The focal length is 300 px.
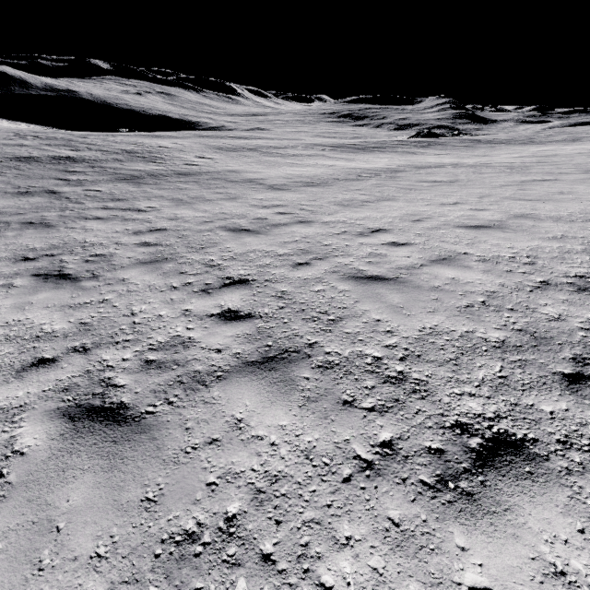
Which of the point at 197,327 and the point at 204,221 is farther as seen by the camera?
the point at 204,221

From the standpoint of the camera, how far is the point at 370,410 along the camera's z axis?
276cm

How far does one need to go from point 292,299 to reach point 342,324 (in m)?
0.99

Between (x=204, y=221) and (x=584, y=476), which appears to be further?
(x=204, y=221)

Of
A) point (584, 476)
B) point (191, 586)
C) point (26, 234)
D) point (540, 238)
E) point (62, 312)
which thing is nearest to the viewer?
point (191, 586)

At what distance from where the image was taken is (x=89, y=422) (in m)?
2.76

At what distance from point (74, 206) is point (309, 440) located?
11153 mm

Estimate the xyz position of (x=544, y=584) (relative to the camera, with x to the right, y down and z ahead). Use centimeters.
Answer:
(142, 165, 168)

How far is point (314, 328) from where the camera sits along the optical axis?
3.91 metres

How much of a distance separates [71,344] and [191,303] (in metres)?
1.59

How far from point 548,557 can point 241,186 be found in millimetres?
13620

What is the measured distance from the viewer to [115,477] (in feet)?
7.60

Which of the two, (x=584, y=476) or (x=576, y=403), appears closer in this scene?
(x=584, y=476)

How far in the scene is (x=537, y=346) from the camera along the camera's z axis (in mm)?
3396

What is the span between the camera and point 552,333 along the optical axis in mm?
3576

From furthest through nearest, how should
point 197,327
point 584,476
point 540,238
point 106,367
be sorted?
point 540,238, point 197,327, point 106,367, point 584,476

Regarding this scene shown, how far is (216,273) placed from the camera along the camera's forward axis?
5570 mm

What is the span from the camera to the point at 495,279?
4.82 m

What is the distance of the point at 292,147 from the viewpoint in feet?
97.0

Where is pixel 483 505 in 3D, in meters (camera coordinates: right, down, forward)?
(1.30, 1.45, 2.04)

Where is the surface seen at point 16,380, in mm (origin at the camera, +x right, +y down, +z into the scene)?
(-3104, 949, 3283)

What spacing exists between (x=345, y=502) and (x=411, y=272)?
4010mm

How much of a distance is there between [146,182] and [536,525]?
15749 mm
